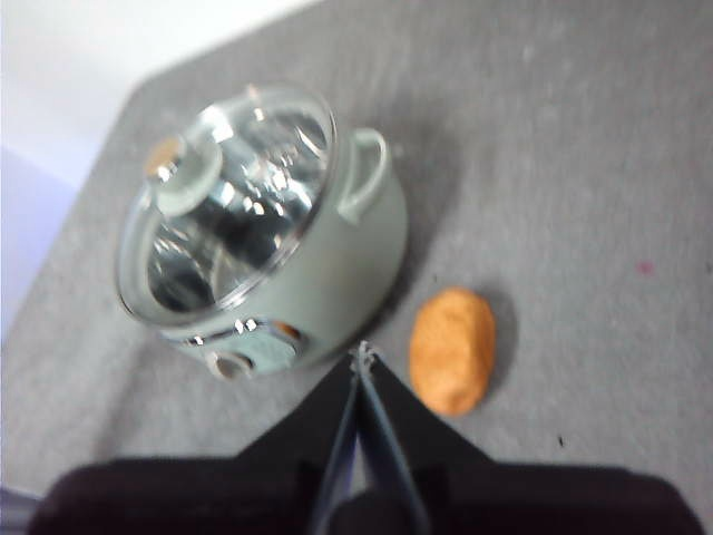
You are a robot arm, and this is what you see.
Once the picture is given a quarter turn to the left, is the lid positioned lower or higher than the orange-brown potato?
Lower.
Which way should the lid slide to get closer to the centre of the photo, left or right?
Right.
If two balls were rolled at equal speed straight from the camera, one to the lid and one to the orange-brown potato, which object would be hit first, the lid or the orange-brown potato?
The orange-brown potato.
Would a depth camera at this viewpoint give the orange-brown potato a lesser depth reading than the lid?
Yes.
